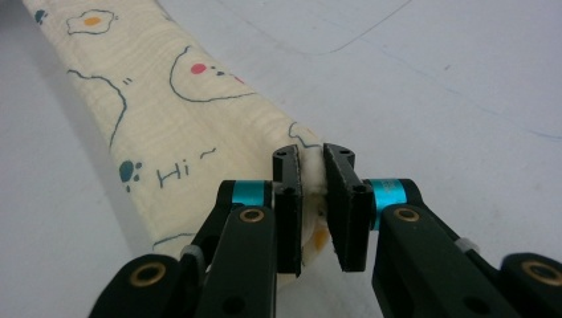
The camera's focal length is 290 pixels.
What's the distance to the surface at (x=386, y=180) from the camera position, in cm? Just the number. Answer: 8.2
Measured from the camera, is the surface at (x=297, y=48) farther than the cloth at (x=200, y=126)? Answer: Yes.
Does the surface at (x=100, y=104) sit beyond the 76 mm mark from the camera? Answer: Yes.
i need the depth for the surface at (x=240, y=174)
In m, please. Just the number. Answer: 0.120
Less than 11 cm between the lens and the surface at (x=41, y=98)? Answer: No.
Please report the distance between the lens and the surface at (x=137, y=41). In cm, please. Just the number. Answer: 18.9
